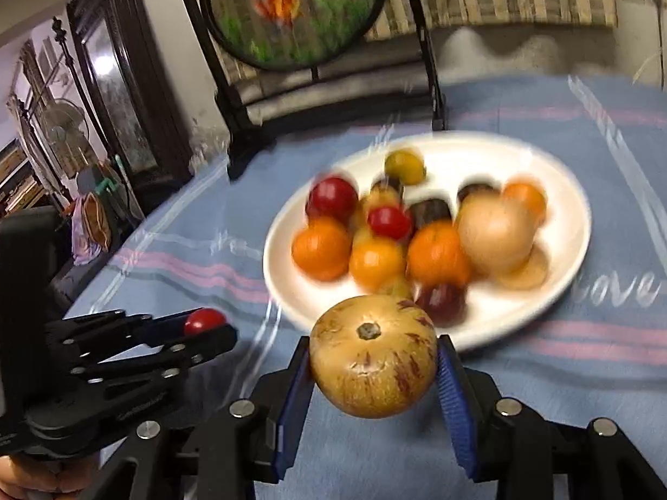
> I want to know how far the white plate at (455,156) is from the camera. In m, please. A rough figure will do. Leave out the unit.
0.32
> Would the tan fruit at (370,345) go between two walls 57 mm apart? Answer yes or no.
Yes.
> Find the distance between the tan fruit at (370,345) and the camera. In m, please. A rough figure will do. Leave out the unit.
0.10
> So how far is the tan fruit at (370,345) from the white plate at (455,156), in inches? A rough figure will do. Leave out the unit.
11
